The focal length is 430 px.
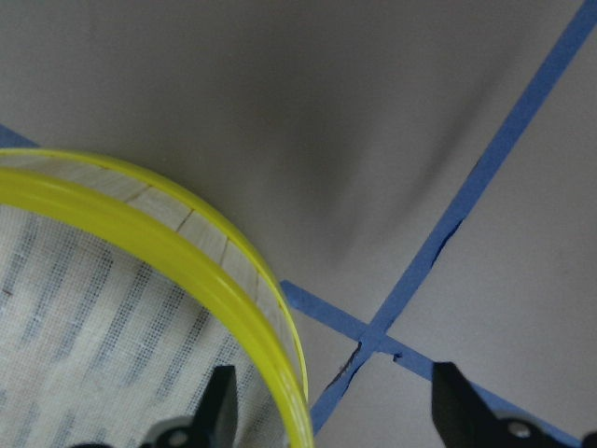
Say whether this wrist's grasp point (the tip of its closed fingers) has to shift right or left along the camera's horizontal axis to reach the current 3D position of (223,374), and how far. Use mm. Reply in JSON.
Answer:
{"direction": "left", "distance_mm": 38}

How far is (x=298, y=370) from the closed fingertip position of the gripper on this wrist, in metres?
0.019

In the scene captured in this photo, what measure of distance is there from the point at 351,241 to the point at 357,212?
0.013 meters

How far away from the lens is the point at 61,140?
170 millimetres

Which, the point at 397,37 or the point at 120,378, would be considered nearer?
the point at 397,37

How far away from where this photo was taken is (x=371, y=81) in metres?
0.172

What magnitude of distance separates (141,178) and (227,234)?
0.039 m

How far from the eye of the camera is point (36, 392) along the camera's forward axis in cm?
19.5

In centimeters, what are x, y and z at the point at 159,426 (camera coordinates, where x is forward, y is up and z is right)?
(19.1, -9.1, -6.4)

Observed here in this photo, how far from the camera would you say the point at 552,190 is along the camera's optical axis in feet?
0.614

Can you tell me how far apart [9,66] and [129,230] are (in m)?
0.099

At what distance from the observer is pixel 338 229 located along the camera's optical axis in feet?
0.611

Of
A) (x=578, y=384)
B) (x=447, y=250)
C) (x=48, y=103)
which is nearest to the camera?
(x=48, y=103)

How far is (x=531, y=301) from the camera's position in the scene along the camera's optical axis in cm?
20.0

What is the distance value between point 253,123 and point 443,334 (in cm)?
12.9

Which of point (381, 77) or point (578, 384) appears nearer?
point (381, 77)

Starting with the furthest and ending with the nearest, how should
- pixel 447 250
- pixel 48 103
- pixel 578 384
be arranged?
pixel 578 384 > pixel 447 250 > pixel 48 103

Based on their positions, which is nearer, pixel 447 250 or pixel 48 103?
pixel 48 103

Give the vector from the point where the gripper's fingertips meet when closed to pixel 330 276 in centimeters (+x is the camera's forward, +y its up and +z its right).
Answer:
(3.2, 3.5, 0.1)

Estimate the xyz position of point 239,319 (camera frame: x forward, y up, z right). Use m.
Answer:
(0.125, -0.028, -0.019)

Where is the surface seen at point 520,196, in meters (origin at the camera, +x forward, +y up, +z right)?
(0.187, 0.011, 0.094)

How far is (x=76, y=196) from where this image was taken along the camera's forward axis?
0.381ft

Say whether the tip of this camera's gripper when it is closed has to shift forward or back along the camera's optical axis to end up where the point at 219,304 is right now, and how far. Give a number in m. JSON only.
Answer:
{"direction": "back", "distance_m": 0.037}

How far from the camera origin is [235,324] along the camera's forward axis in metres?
0.125

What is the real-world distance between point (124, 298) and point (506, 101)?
0.178 m

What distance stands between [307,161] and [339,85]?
0.033 metres

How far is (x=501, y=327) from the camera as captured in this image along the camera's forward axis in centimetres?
20.2
